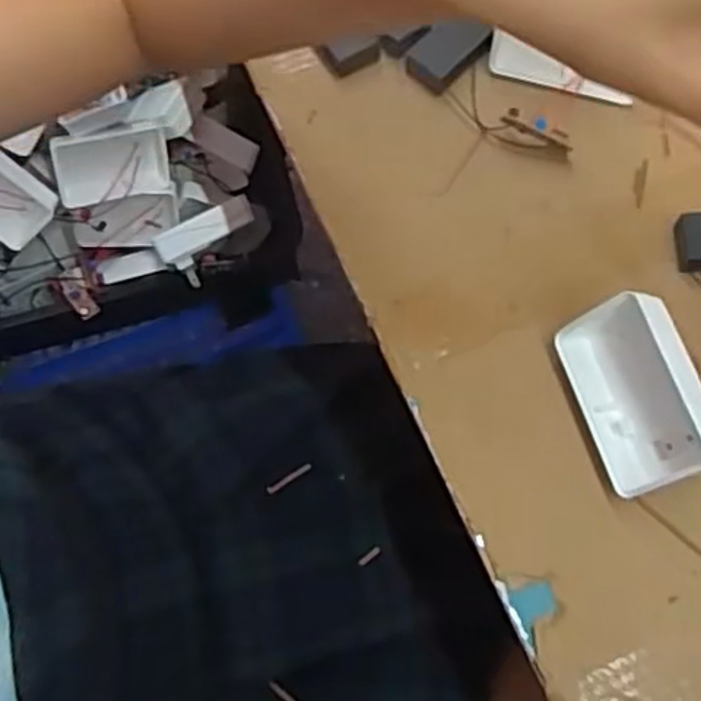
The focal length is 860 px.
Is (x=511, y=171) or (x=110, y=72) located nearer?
(x=110, y=72)

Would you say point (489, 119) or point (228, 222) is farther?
point (228, 222)

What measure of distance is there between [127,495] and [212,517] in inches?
2.42

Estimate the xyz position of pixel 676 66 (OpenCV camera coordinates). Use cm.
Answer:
(10.9, -9.6, 27.8)

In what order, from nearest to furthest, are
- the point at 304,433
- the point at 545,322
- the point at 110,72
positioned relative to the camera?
the point at 110,72, the point at 545,322, the point at 304,433

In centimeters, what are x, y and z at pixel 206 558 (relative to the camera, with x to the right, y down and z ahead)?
(-9.2, 13.1, 56.1)

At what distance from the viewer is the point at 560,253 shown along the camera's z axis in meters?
0.478

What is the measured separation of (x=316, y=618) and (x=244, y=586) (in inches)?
1.96

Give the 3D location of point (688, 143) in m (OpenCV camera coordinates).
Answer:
(0.197, -0.122, 0.488)

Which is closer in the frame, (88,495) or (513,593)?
(513,593)

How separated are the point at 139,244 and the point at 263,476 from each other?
278 millimetres

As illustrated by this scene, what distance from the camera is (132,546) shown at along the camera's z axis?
50.4cm

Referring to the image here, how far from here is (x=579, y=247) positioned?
1.570ft

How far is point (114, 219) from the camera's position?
0.738 metres

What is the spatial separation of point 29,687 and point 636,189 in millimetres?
411

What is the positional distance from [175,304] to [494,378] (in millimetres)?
483

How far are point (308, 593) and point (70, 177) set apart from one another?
39.2 centimetres

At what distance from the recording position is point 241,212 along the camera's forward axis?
72.4cm

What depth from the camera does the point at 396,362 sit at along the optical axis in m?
0.463

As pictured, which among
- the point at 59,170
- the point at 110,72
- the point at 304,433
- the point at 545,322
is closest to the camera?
the point at 110,72

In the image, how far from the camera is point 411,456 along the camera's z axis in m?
0.573

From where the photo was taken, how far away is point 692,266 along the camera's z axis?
1.509ft

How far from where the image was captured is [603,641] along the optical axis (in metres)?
0.417
